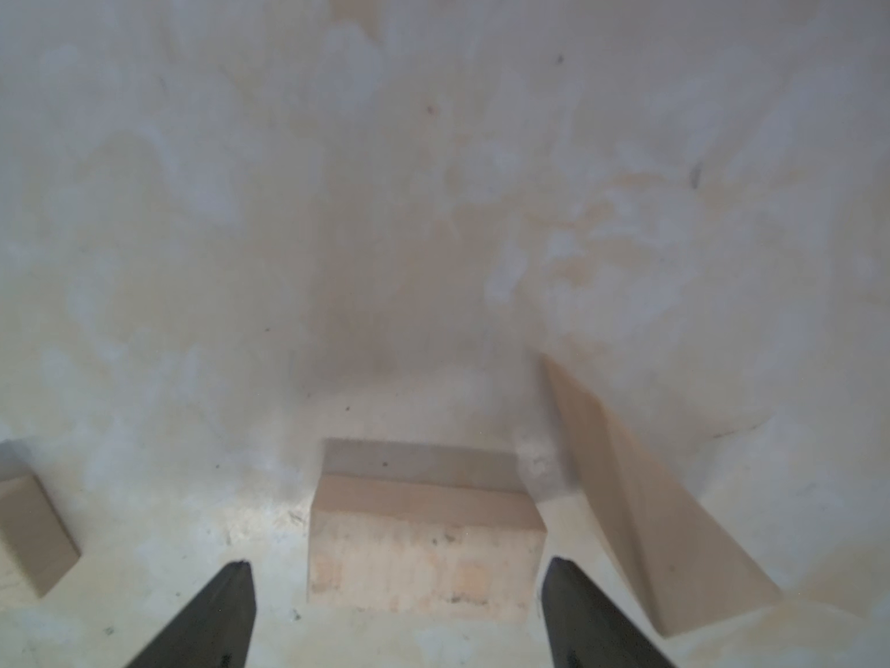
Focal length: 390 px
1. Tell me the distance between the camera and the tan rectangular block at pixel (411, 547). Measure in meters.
It's 0.10m away.
